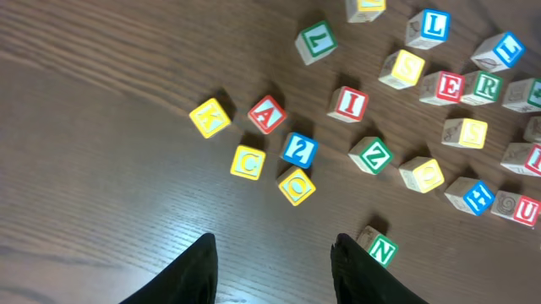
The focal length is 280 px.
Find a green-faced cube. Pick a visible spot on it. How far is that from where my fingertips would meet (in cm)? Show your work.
Where the fingertips would meet: pixel (269, 249), depth ≈ 9.5 cm
Green-faced cube: pixel (316, 45), depth ≈ 27.9 cm
Ahead = object depth - fingertip depth = 27.9 - 9.5 = 18.4 cm
Right of the fingertips ≈ 4.6 cm
Down from the fingertips ≈ -14.3 cm
Total distance = √(ahead² + right² + down²) = √(18.4² + 4.6² + (-14.3)²) = 23.8 cm
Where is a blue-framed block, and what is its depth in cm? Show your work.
Pixel: (301, 146)
Opposite edges: (284, 144), (314, 156)
Span in the image = √((314 - 284)² + (156 - 144)²) = 32 px
Real span ≈ 3.4 cm
Distance from the camera = focal length × real span / span in the image = 280 × 3.4 / 32 = 29.8 cm
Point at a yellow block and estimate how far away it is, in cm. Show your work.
Pixel: (209, 117)
Opposite edges: (196, 127), (222, 109)
Span in the image = √((222 - 196)² + (127 - 109)²) = 32 px
Real span ≈ 3.1 cm
Distance from the camera = focal length × real span / span in the image = 280 × 3.1 / 32 = 27.1 cm
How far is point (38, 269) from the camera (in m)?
0.293
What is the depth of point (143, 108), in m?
0.294
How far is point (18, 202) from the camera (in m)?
0.286
